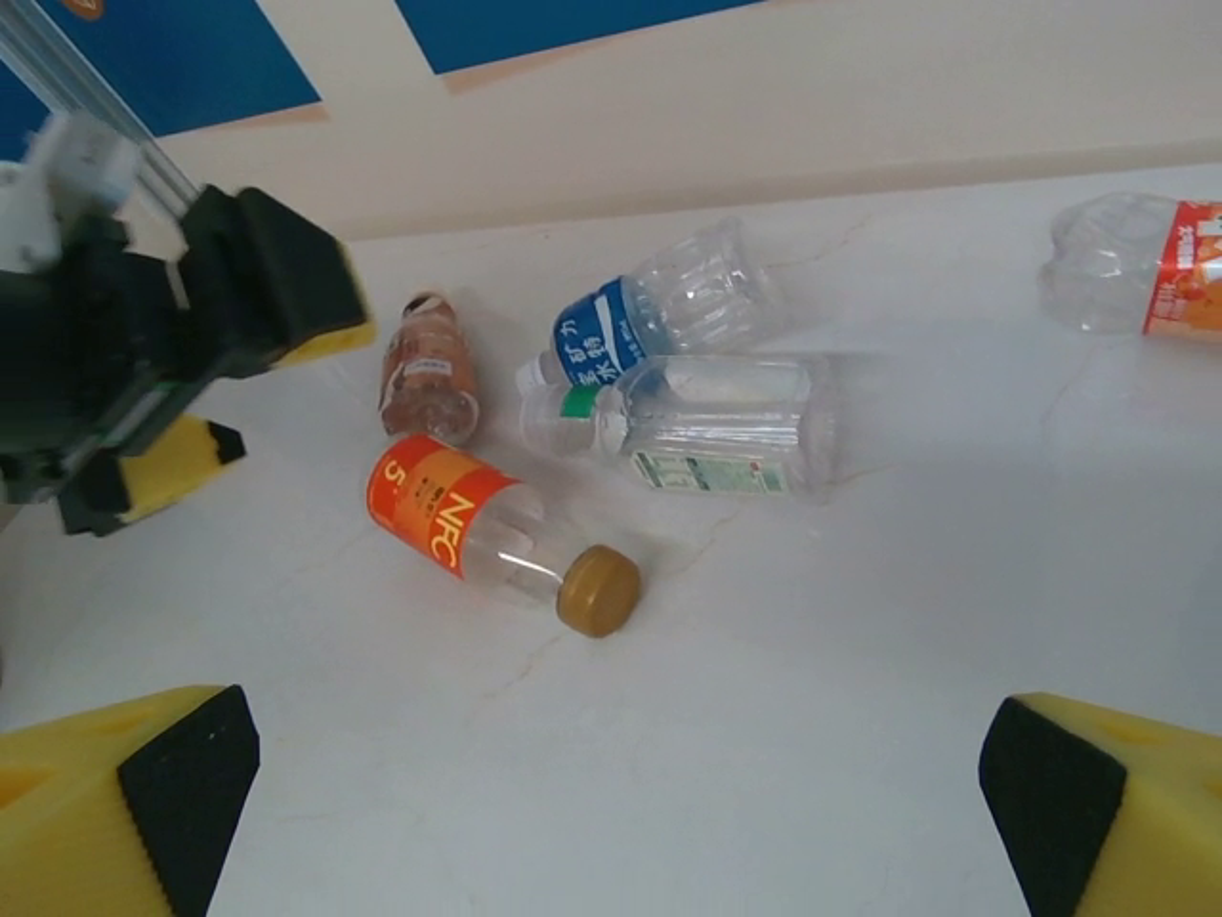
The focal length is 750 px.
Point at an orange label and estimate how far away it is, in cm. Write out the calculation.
Position in the image: (430, 488)
Edges: (407, 541), (460, 451)
Size in the image = √((460 − 407)² + (541 − 451)²) = 104 px
True size ≈ 5.3 cm
Distance = focal length × true size ÷ size in the image = 750 × 5.3 ÷ 104 = 38.2 cm
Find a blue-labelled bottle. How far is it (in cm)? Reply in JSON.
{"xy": [697, 297], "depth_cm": 38.8}
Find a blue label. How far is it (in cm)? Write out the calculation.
Position in the image: (600, 348)
Edges: (557, 348), (630, 326)
Size in the image = √((630 − 557)² + (348 − 326)²) = 76 px
True size ≈ 4.4 cm
Distance = focal length × true size ÷ size in the image = 750 × 4.4 ÷ 76 = 43.4 cm
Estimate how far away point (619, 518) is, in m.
0.396
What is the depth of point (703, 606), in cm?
34.7
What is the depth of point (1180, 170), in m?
0.396
